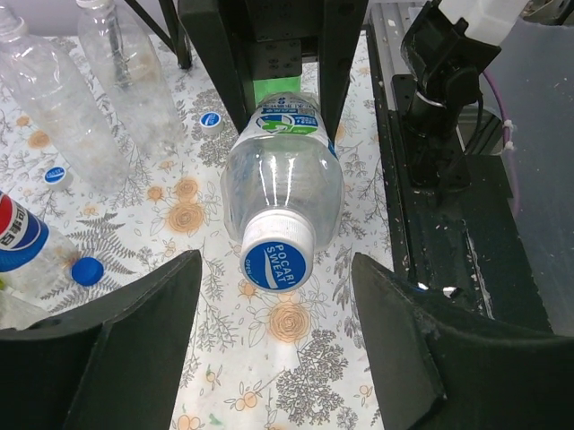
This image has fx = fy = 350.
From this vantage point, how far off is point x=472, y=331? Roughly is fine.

That's 7 centimeters.

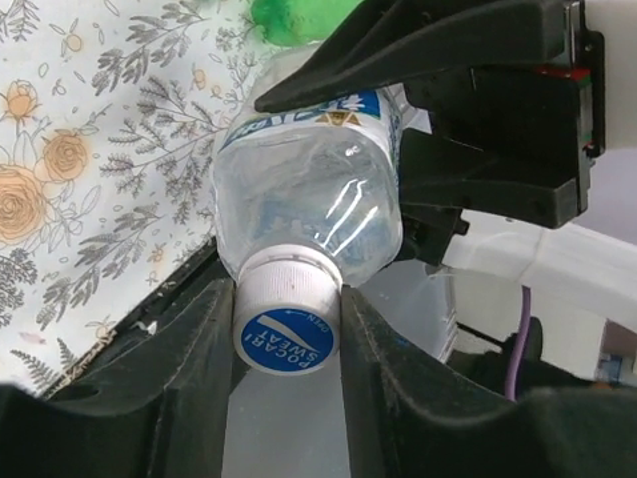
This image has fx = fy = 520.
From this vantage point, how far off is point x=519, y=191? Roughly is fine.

That's 22 centimeters.

